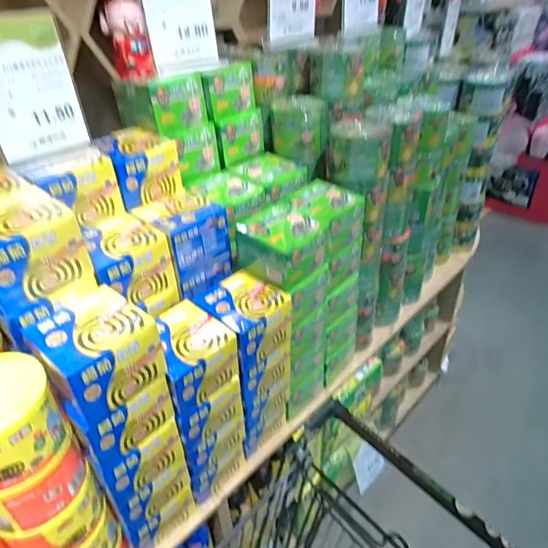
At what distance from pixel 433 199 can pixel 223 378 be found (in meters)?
0.872

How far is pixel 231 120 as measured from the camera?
993 millimetres

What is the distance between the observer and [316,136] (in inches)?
40.83

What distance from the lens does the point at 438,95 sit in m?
1.394

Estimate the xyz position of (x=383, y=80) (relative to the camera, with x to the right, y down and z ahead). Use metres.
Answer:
(0.331, -0.586, 1.303)

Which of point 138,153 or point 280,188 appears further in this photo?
point 280,188

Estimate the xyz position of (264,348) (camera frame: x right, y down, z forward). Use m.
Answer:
(-0.017, 0.144, 0.833)

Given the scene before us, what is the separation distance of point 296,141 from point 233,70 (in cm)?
21.7

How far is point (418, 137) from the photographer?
1065 millimetres

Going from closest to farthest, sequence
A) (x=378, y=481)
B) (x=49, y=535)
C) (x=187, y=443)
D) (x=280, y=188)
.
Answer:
1. (x=49, y=535)
2. (x=187, y=443)
3. (x=280, y=188)
4. (x=378, y=481)

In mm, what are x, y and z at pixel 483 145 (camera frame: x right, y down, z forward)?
(719, -440, 1479)

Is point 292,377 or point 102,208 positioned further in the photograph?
point 292,377

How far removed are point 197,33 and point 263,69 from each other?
0.186 m

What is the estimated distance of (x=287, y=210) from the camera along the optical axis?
0.905 meters

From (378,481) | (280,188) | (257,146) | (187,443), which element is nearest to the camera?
(187,443)

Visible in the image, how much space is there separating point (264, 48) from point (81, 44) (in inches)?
17.12

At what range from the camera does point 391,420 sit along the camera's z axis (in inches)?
74.88

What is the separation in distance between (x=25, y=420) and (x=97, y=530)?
0.303m

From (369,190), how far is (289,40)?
0.437m

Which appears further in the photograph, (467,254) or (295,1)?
(467,254)

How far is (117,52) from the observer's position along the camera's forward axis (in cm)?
104.9

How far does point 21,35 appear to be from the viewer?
648 mm

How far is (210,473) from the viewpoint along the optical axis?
0.902 m
